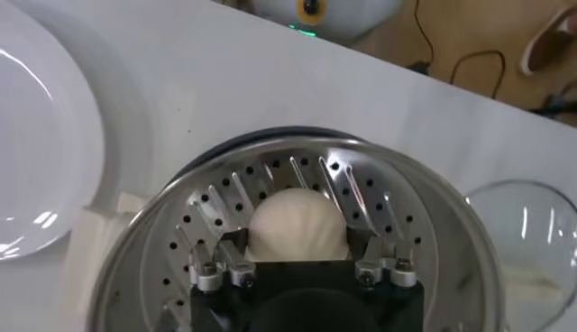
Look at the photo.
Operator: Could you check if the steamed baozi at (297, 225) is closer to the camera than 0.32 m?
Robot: Yes.
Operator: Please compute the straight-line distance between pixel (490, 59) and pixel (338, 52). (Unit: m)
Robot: 0.96 m.
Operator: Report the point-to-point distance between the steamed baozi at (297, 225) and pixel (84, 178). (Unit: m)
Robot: 0.30 m.
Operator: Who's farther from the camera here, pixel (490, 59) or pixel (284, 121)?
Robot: Pixel (490, 59).
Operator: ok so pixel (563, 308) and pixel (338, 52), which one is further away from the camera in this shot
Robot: Pixel (563, 308).
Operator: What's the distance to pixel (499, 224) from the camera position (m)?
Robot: 0.44 m.
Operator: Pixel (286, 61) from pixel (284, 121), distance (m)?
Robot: 0.07 m.
